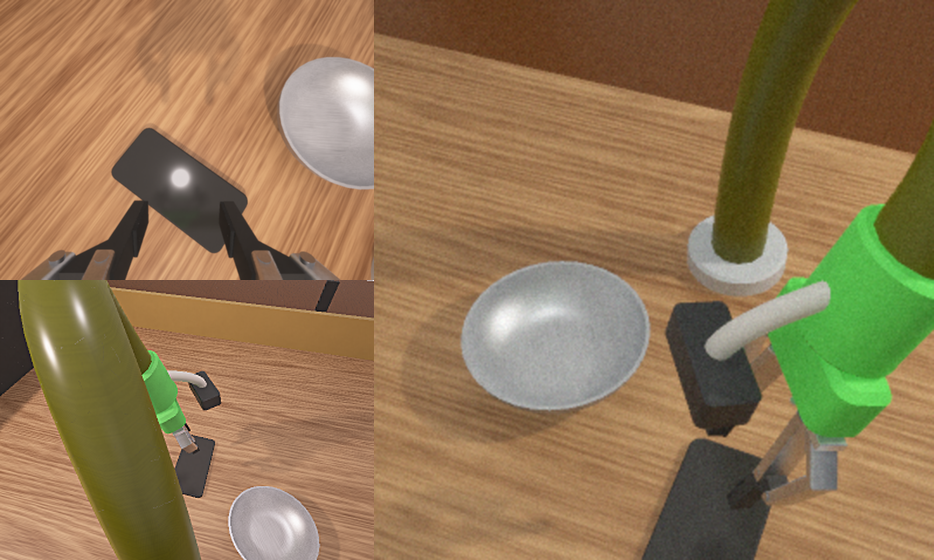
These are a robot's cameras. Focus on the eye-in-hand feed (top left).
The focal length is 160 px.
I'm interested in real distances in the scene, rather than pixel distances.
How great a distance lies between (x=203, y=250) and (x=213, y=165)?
9.2 centimetres

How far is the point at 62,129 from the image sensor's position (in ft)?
0.66

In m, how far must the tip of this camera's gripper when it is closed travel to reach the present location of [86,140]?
0.16

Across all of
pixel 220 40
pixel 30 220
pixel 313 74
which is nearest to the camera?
pixel 30 220

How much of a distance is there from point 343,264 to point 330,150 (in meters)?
0.13

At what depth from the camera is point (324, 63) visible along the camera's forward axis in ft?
0.64

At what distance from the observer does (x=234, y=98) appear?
0.720ft

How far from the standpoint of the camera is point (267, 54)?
9.29 inches

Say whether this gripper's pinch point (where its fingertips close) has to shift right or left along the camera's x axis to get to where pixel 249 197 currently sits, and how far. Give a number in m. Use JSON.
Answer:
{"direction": "right", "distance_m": 0.075}

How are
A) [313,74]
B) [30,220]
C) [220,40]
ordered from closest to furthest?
[30,220]
[313,74]
[220,40]

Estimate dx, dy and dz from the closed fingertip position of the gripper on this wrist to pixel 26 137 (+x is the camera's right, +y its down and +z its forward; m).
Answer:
(-0.191, -0.045, 0.101)

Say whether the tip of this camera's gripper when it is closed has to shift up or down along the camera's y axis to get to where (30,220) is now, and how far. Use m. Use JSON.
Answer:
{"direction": "down", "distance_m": 0.046}

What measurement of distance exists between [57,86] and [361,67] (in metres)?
0.37

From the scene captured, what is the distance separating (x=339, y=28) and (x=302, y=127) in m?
0.18

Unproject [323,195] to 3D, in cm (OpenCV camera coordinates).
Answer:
(16.3, 6.6, 19.6)

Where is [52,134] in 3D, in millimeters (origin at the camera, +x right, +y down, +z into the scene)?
(-163, -6, 200)

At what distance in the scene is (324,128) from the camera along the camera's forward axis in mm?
210

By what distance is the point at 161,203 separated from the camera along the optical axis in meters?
0.18

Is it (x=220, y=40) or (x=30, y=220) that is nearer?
(x=30, y=220)

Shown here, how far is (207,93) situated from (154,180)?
0.425ft

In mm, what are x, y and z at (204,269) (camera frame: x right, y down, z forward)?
(18, 138, 175)

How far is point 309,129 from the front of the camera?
0.21 m

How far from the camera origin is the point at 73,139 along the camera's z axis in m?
0.20

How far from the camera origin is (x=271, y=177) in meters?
0.20

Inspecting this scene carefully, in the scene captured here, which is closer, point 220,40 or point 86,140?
point 86,140

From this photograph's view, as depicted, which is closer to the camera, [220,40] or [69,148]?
[69,148]
